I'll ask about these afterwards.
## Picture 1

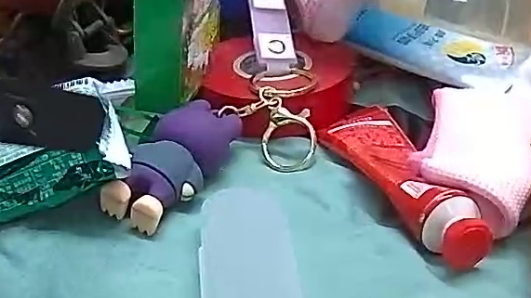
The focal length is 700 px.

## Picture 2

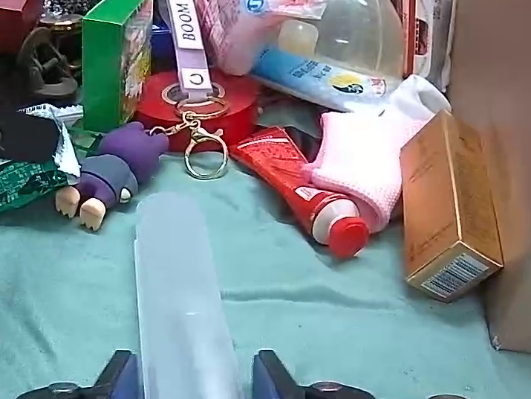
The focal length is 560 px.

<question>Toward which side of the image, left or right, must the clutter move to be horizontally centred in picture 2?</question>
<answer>right</answer>
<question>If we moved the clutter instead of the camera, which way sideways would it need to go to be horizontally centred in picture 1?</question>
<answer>right</answer>
